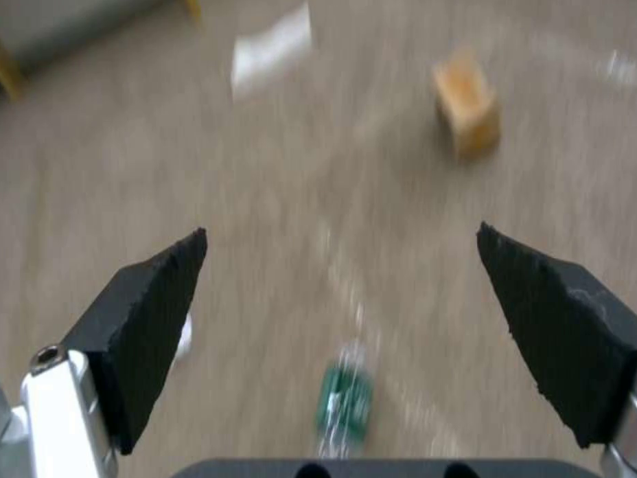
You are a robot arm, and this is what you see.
- estimated depth of the brown carton at pixel (468,111) (cm): 54.4
- depth to the bottle at pixel (344,403) (cm): 37.6
- distant one of the spot at pixel (367,314), the white tissue at pixel (272,49): white tissue at pixel (272,49)
- viewer distance to the spot at pixel (533,329) (cm): 9.6
- farther one between the spot at pixel (390,246) and the spot at pixel (152,89): spot at pixel (152,89)
- the spot at pixel (81,303) depth (from camera) (cm): 60.2
- the spot at pixel (124,378) depth estimate (cm): 7.4
- depth of the spot at pixel (124,71) (cm): 104.2
